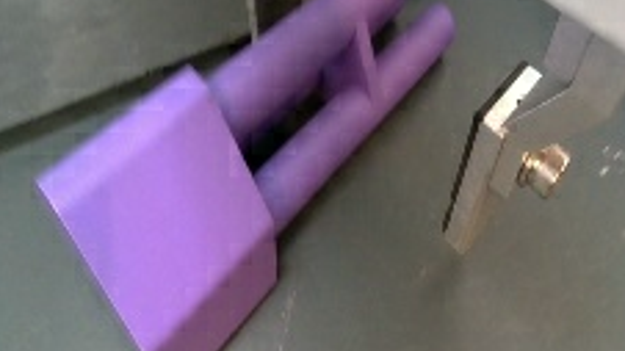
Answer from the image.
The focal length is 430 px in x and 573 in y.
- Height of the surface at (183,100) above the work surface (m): 0.049
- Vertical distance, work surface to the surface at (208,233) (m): 0.033
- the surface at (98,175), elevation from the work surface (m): 0.049
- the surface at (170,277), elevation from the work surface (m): 0.033
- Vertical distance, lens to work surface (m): 0.125
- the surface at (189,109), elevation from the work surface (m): 0.048
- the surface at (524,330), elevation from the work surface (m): 0.000
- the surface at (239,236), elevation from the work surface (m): 0.029
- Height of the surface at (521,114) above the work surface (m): 0.054
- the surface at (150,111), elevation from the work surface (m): 0.049
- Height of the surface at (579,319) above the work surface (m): 0.000
